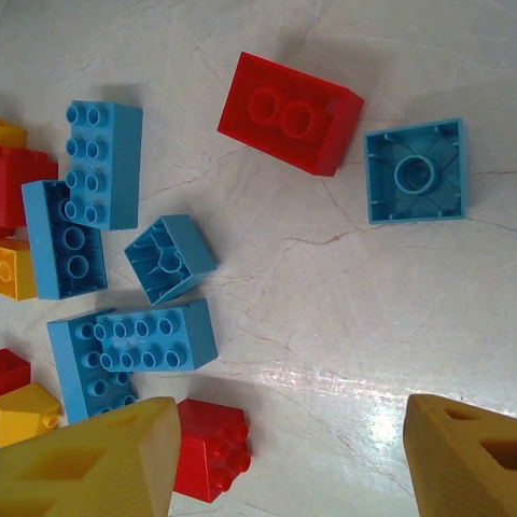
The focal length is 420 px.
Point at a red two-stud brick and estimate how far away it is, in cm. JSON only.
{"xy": [290, 111], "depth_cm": 15.8}
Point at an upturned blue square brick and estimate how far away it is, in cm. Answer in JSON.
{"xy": [415, 169], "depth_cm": 14.6}
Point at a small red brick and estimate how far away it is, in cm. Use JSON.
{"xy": [213, 451], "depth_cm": 19.1}
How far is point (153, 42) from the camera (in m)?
0.21
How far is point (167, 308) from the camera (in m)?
0.21
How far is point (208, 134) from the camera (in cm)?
20.2
